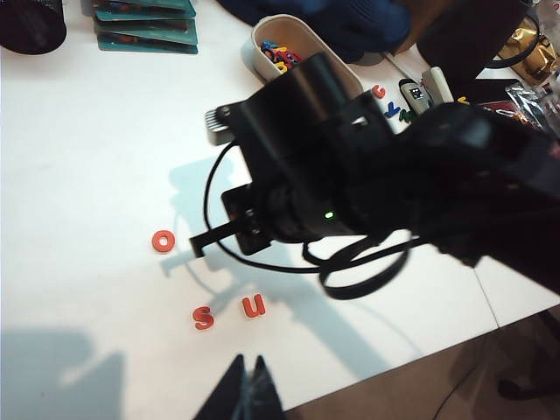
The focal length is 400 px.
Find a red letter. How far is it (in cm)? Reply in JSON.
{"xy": [201, 314], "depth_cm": 42.7}
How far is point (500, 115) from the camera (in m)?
0.198
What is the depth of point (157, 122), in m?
0.502
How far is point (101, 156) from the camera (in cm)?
45.8
